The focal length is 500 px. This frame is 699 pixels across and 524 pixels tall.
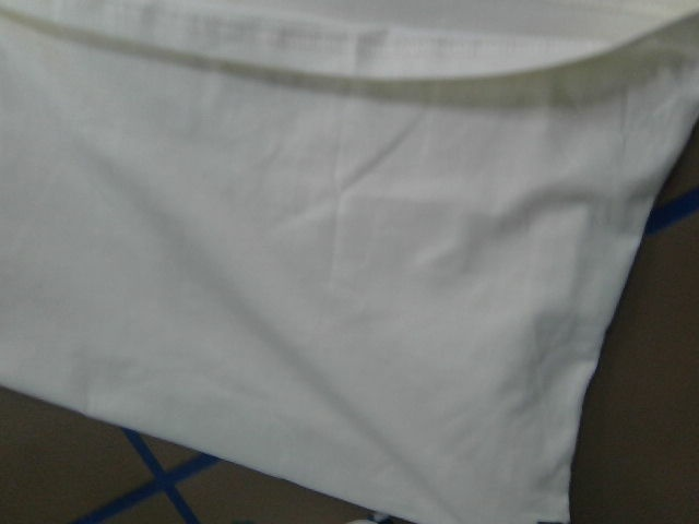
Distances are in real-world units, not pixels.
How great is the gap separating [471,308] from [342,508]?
0.482ft

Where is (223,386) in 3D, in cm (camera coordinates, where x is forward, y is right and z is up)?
(29.6, -7.5, -7.4)

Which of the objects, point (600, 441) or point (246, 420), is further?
point (246, 420)

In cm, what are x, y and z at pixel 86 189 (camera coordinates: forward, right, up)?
(30.4, -15.9, 4.3)

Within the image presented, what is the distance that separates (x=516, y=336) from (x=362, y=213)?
98 mm

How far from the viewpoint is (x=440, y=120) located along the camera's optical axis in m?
0.24

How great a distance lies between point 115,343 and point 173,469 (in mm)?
91

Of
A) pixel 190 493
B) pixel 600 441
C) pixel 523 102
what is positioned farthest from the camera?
pixel 190 493

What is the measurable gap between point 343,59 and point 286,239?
96 millimetres

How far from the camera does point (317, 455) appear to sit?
11.46 inches

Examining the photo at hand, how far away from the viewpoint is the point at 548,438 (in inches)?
10.12

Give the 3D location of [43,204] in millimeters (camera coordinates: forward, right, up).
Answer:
(309, -189, 34)

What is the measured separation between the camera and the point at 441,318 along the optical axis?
25.9cm

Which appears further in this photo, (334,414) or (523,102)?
(334,414)

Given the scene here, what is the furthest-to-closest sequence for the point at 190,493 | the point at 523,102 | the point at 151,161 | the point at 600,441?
the point at 190,493 > the point at 151,161 > the point at 600,441 > the point at 523,102

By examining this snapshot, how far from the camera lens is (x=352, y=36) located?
9.78 inches

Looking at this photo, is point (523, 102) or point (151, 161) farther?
point (151, 161)

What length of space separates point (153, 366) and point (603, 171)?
0.27 metres

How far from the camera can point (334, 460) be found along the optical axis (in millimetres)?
289

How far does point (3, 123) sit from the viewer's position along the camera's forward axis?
30.5cm

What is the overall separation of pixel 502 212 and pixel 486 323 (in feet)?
0.18

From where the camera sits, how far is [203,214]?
0.28 metres

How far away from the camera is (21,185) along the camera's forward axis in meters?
0.31
